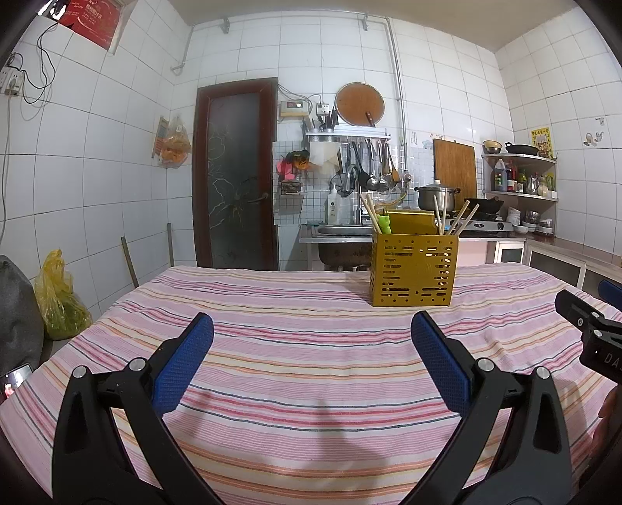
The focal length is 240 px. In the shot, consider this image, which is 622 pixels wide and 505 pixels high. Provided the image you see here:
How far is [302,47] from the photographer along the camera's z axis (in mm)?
1425

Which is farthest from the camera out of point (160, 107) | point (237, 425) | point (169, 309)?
point (160, 107)

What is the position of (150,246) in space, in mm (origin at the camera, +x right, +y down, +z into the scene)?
(-1137, -7, 1432)

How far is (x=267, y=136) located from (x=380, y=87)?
37.99 inches

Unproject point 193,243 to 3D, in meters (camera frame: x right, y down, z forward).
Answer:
(-0.916, -0.033, 1.723)

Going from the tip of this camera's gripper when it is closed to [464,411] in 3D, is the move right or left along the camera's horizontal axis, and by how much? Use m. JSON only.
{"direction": "right", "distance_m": 0.048}

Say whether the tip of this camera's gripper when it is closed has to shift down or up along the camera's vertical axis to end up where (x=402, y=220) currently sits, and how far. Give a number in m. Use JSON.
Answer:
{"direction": "up", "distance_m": 0.087}

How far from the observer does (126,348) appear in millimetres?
226

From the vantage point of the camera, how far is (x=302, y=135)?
157.0cm

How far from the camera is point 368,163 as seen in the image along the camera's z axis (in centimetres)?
155.1

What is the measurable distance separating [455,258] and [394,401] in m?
0.286

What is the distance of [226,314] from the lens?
36.4 centimetres

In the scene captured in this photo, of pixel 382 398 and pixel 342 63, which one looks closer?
pixel 382 398

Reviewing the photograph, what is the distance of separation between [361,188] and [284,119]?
2.440 ft

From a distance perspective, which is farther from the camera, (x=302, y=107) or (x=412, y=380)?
(x=302, y=107)

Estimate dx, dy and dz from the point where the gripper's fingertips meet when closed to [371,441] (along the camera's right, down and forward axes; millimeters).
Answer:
(49, 122, 12)

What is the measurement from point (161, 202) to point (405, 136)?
1896 mm

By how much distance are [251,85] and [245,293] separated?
1.717m

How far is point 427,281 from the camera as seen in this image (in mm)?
386

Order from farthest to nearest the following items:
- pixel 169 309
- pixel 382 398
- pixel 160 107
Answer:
pixel 160 107
pixel 169 309
pixel 382 398

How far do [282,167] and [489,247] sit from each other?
149.0 cm

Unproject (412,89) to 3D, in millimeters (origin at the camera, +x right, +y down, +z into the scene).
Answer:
(817, -1272, 1507)

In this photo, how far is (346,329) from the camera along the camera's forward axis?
328 mm

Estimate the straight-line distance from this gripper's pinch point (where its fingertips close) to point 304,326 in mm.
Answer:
225

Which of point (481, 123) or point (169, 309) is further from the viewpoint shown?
point (481, 123)

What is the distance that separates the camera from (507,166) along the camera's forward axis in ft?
4.783

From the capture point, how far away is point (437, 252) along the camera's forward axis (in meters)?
0.374
